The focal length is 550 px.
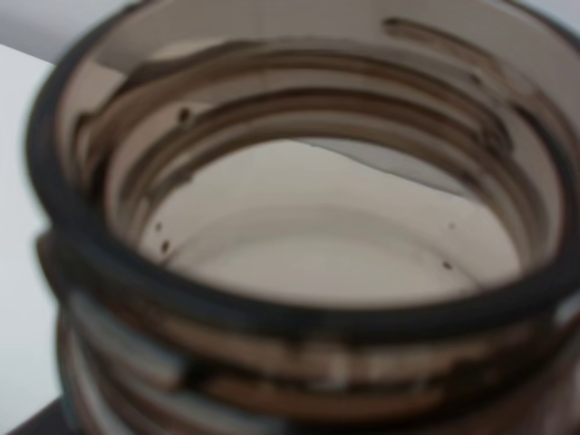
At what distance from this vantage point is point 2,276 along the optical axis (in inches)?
12.02

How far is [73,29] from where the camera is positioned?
437 mm

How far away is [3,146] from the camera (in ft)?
1.202

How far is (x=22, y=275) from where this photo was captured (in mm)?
307

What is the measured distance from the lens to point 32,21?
1.425ft

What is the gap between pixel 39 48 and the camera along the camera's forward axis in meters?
0.429

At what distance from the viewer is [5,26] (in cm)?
43.0

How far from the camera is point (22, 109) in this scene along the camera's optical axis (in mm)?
390

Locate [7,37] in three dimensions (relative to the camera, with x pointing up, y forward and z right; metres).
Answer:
(0.139, 0.428, -0.219)

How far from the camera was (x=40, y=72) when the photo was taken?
1.369ft
